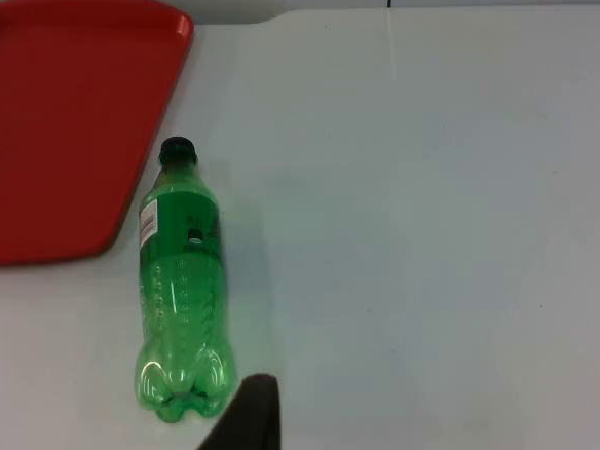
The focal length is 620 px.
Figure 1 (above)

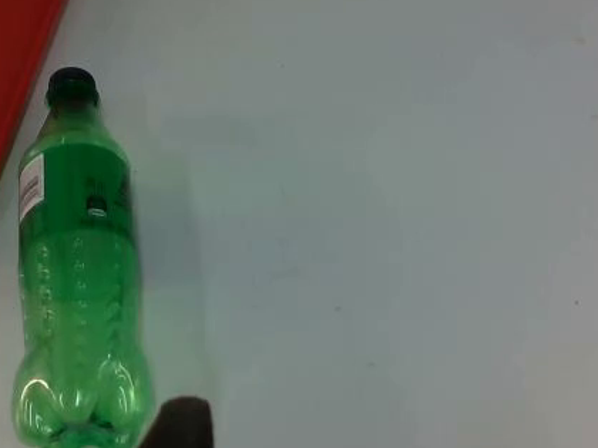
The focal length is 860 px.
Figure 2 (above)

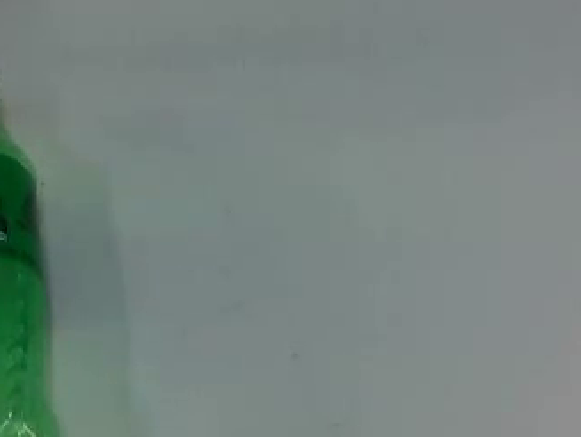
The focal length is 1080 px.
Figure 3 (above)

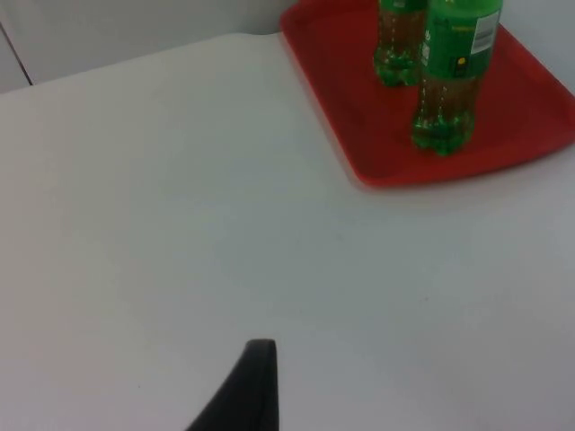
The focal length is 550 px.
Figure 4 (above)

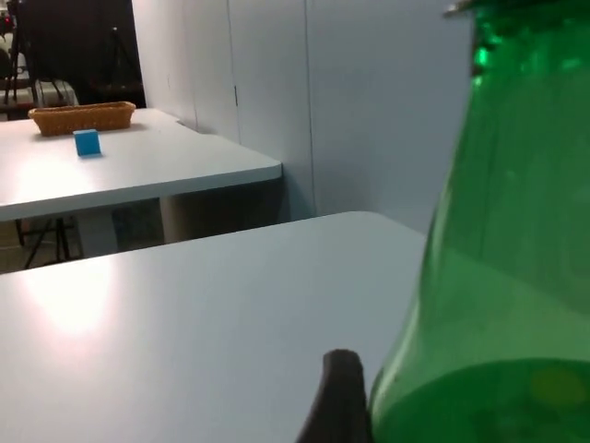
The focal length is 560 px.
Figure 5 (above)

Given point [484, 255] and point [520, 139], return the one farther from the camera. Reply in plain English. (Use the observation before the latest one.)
That's point [520, 139].
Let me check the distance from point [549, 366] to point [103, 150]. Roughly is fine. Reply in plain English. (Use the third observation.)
Estimated: 231 mm.
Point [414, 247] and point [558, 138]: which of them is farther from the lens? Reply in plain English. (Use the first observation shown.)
I'd go with point [558, 138].
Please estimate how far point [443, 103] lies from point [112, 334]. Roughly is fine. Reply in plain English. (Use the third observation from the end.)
It comes to 214 mm.
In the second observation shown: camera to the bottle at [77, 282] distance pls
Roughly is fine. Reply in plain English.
That's 400 mm.
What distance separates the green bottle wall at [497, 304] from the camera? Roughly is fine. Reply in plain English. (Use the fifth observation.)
The depth is 88 mm.
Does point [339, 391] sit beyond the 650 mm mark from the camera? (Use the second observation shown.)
No
